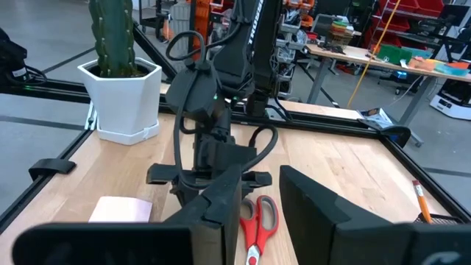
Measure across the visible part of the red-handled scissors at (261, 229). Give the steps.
Real span ≈ 5.3 cm
Edge pixels: (244, 232), (278, 227)
Apparent span = √((278 - 244)² + (232 - 227)²) = 34 px
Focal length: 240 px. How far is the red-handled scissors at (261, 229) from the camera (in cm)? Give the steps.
Depth = focal length × real span / apparent span = 240 × 5.3 / 34 = 37.4 cm
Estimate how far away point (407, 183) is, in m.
0.52
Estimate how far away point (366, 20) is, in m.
3.80
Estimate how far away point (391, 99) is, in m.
3.44
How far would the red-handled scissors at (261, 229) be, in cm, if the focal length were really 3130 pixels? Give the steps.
Depth = focal length × real span / apparent span = 3130 × 5.3 / 34 = 487.9 cm
